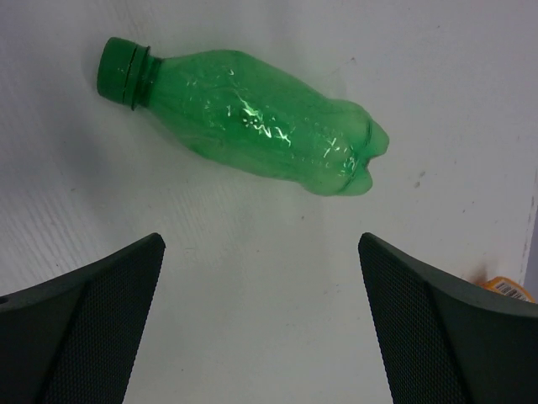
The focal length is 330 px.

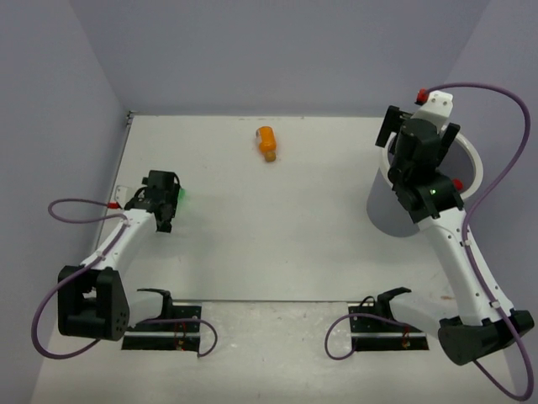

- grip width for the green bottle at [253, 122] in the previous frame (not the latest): 5.9 cm
